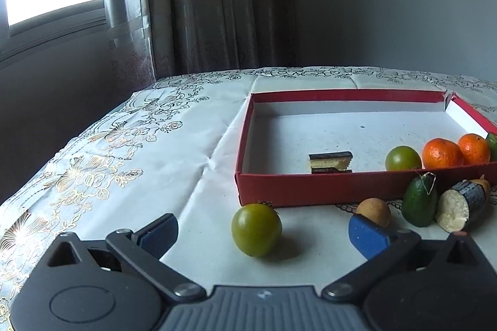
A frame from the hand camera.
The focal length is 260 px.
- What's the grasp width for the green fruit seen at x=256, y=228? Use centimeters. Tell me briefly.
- 3 centimeters wide.
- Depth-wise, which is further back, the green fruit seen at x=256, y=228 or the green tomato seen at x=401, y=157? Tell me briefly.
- The green tomato is the more distant one.
